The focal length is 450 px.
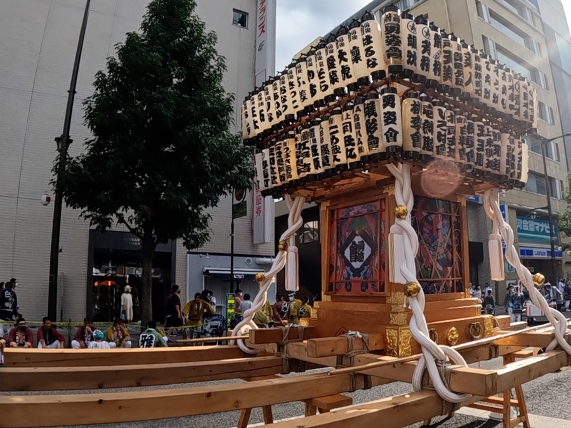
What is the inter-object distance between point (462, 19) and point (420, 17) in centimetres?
2762

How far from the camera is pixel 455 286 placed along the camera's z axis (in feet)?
13.9

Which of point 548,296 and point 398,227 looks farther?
point 548,296

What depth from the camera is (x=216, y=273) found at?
1884 centimetres

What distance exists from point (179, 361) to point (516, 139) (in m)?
3.70

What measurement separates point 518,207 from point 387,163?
1143 inches

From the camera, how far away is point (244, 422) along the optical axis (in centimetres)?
408

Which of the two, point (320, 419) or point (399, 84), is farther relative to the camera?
point (399, 84)

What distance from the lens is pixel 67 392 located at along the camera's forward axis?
7614mm

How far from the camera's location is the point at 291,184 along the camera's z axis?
4.22 meters

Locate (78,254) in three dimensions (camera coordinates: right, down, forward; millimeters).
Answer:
(-7594, 1492, 16867)

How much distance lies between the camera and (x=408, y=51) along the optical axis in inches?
130

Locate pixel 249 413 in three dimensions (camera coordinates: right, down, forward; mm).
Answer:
(-322, 1771, 4032)

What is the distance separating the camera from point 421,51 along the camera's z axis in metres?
3.40

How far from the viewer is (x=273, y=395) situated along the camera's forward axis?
2464 millimetres

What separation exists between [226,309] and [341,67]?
1518cm

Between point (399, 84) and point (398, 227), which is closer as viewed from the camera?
point (398, 227)

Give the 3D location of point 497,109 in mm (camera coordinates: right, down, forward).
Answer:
(1916, -947, 4033)

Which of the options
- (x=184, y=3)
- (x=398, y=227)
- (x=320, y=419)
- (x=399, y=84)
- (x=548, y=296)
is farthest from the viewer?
(x=548, y=296)

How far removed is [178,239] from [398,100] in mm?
16046

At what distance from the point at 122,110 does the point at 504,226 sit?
10.1 meters

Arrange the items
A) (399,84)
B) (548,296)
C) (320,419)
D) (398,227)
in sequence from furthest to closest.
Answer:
(548,296) → (399,84) → (398,227) → (320,419)

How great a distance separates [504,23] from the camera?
102 feet
